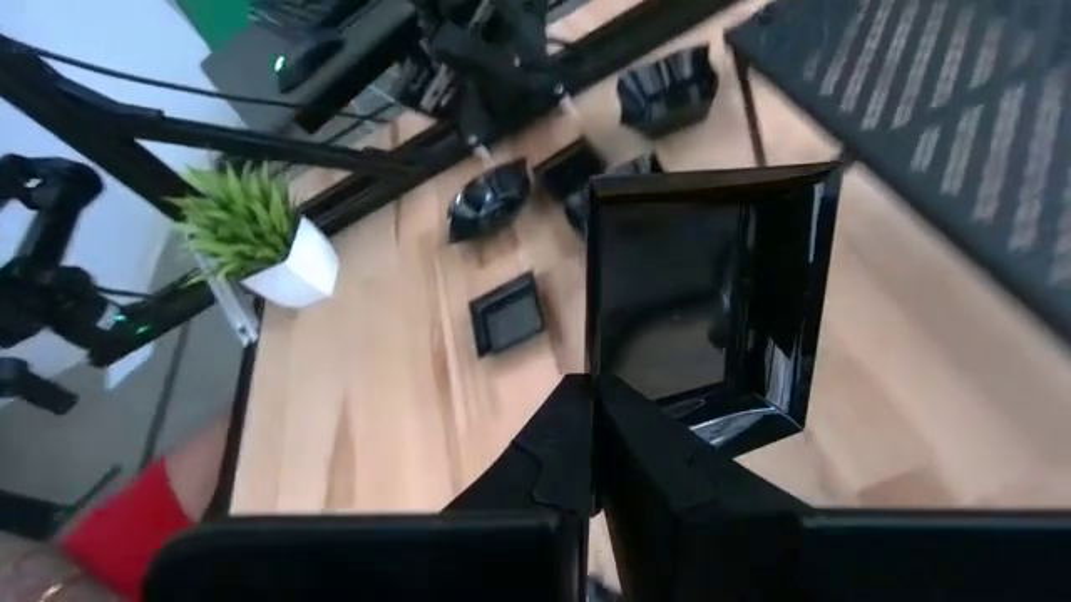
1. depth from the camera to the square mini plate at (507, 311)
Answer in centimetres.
Around 44.3 cm.
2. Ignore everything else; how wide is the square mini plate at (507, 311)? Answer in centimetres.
Around 5.8 cm.
